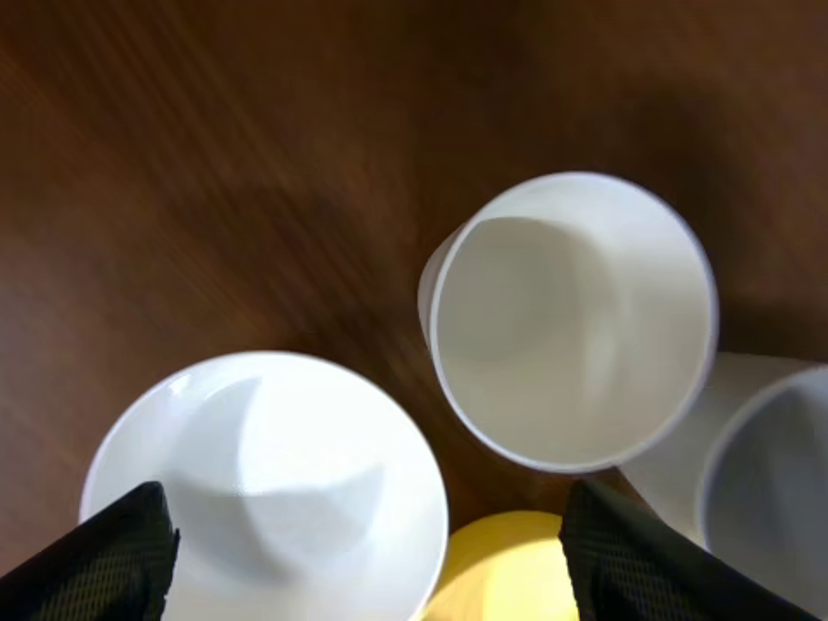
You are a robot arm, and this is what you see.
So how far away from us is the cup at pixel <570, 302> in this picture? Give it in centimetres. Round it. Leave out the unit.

22

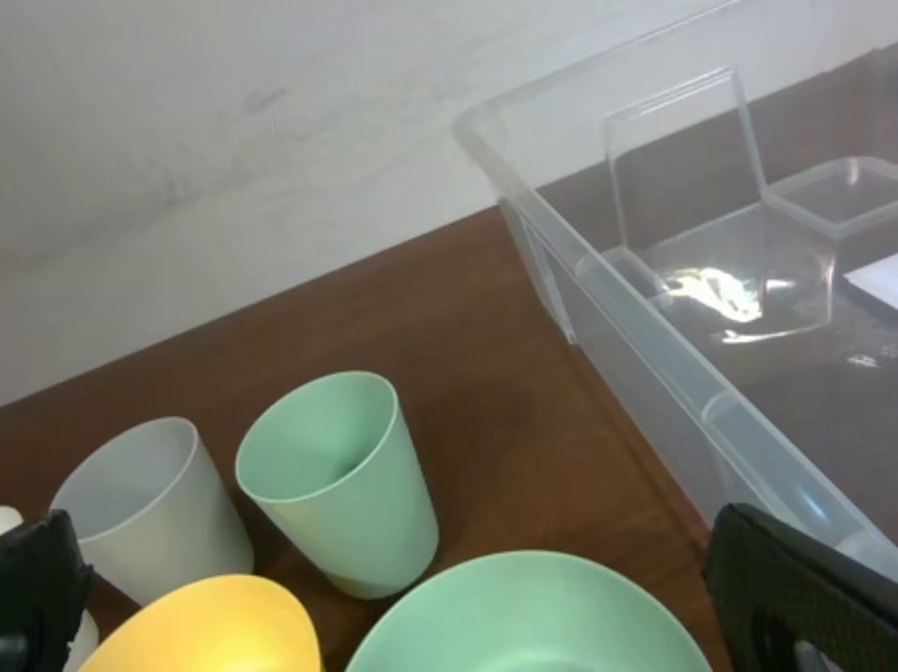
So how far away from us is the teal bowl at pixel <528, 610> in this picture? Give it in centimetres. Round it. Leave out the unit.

24

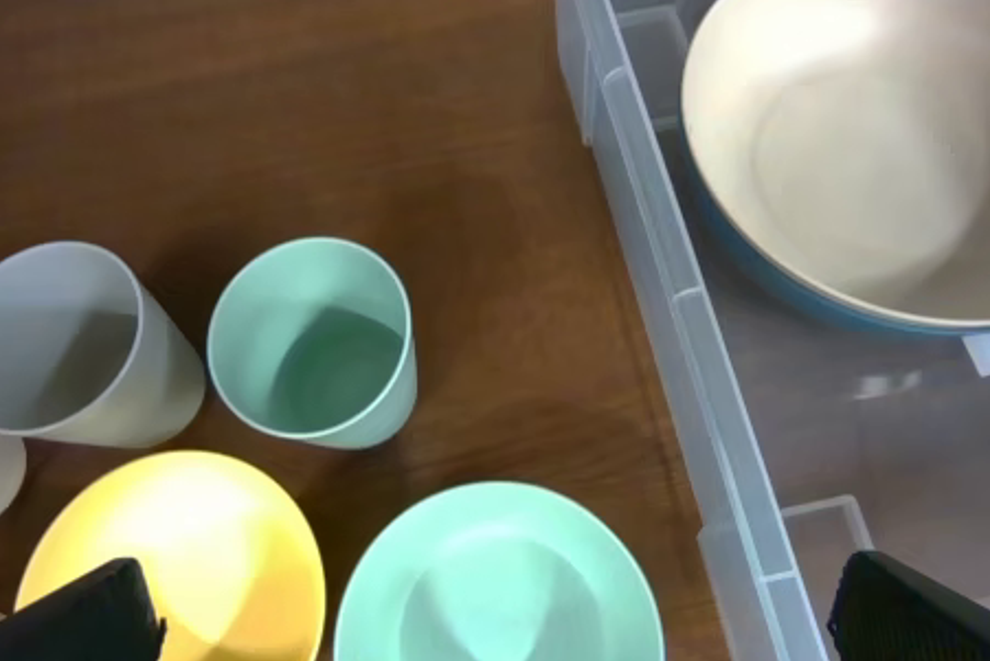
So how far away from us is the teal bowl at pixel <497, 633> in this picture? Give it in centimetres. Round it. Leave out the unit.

30

